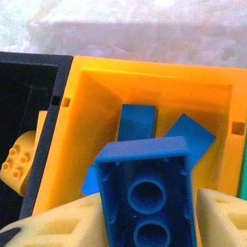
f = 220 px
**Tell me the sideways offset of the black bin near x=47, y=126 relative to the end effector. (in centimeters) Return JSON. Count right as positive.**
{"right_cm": -7.3}

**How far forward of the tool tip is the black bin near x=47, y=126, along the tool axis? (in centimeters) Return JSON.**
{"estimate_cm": 6.6}

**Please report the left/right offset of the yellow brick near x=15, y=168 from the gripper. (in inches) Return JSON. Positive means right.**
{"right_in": -5.4}

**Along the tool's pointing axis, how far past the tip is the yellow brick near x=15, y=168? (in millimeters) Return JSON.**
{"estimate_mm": 109}

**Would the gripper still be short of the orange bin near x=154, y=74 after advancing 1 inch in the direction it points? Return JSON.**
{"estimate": true}

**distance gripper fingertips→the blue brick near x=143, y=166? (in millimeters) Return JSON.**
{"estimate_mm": 23}

